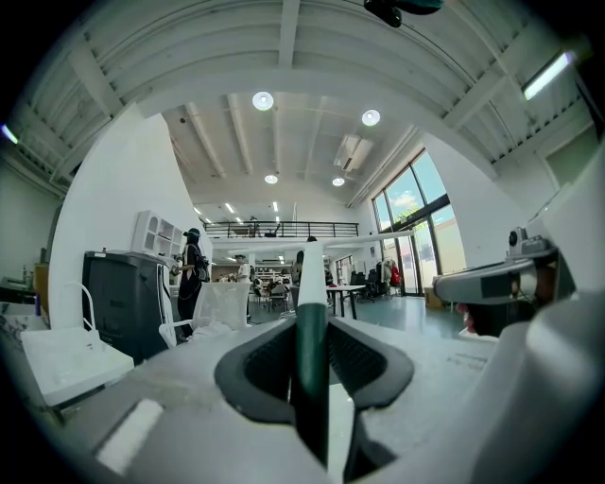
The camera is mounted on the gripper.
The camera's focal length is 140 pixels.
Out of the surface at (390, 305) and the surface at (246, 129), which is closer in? the surface at (390, 305)
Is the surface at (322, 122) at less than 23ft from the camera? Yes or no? yes
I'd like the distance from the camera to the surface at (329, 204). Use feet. about 22.2ft
